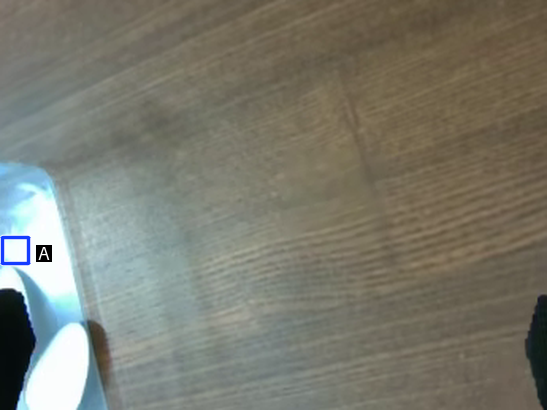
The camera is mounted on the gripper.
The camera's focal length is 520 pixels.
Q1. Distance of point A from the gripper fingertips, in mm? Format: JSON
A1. {"answer_mm": 251}

